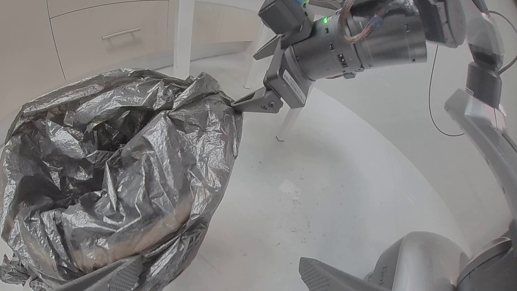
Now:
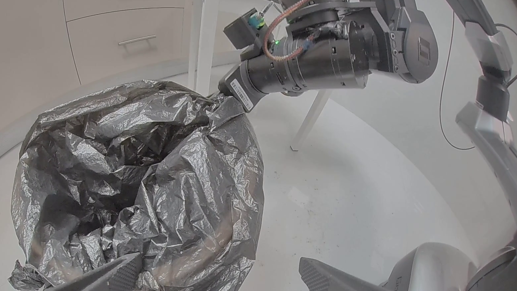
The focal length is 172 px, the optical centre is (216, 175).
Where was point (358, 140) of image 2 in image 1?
[347, 130]
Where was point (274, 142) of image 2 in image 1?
[260, 132]
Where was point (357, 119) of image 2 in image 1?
[346, 109]
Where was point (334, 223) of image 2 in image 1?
[320, 213]
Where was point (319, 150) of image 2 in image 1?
[306, 140]
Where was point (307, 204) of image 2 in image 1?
[292, 194]
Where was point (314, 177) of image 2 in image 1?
[300, 166]
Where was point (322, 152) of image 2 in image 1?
[309, 142]
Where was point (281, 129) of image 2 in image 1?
[267, 120]
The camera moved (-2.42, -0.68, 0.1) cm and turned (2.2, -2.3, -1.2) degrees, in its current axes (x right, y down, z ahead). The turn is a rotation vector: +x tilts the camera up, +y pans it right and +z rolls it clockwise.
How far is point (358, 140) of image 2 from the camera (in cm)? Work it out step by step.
Same point in image 1: (347, 130)
Lens distortion: too large to triangulate
Estimated depth ≈ 71.7 cm
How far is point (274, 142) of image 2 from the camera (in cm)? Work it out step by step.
Same point in image 1: (260, 132)
Lens distortion: small
With the camera's turn undone = (260, 132) rotated by (-2.2, 2.3, 1.2) degrees = (268, 140)
Shift in x = 268 - 274 = -6 px, too small to triangulate
Estimated depth ≈ 57.4 cm
